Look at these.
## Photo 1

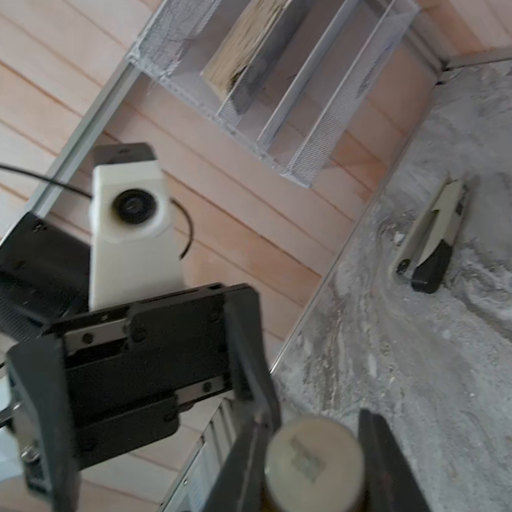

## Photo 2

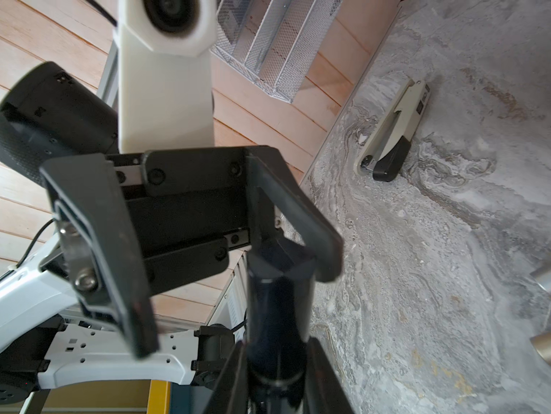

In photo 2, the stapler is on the right.
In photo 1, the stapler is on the right.
